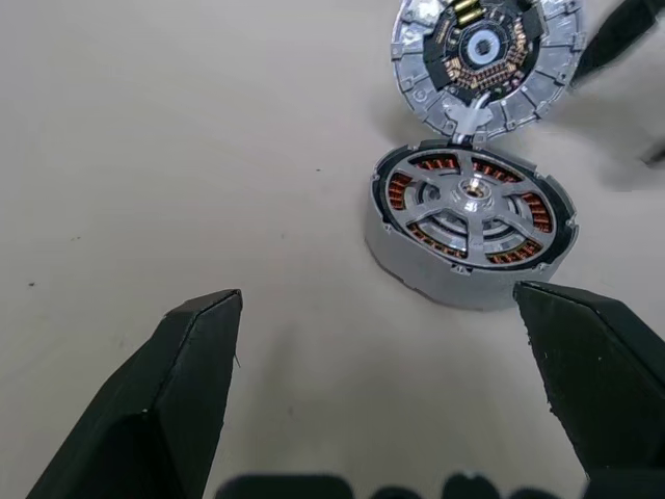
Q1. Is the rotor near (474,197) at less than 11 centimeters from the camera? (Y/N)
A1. N

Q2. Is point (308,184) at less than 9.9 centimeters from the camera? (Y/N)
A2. N

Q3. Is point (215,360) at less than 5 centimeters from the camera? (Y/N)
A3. N

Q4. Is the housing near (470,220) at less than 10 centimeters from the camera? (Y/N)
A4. N

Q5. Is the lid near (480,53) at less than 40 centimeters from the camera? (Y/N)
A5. Y

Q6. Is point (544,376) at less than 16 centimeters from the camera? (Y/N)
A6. Y

